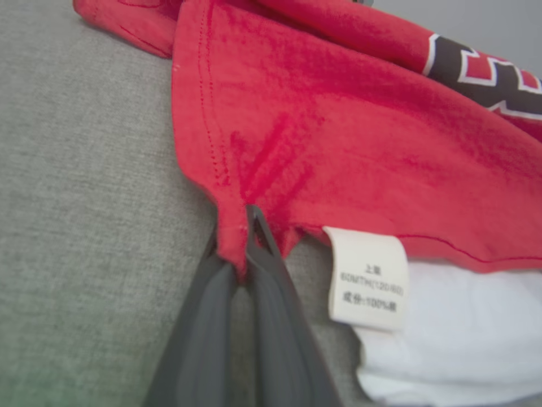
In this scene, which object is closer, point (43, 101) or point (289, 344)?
point (289, 344)

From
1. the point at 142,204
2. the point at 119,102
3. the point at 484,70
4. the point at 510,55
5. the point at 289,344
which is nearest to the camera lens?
the point at 289,344

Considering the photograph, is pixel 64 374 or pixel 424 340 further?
pixel 424 340

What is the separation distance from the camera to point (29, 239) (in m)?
0.074

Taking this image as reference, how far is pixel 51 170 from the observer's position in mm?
87

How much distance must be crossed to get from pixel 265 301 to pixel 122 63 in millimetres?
133

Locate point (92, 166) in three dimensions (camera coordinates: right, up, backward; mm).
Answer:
(-64, 13, -93)

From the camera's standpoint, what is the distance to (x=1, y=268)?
0.068 meters

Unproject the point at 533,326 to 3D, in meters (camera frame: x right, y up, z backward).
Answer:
(0.103, -0.049, -0.114)

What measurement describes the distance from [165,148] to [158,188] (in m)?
0.020

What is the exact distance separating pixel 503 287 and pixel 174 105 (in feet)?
0.517

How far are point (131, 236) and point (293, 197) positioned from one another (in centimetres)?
5.9

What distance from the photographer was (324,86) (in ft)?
0.486

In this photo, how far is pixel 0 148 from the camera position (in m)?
0.085

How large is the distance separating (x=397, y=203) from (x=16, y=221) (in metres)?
0.137

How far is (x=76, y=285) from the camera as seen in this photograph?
0.073 meters

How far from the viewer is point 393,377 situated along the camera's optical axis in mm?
83

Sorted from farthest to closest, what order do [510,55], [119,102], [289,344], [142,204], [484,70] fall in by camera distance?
[510,55]
[484,70]
[119,102]
[142,204]
[289,344]

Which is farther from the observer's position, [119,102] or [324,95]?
[324,95]

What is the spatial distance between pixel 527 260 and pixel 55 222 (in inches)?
7.43

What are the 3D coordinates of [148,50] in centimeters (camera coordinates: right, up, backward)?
(-6.5, 8.2, -14.0)

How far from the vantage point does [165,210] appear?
0.093 m

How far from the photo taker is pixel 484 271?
12.2cm
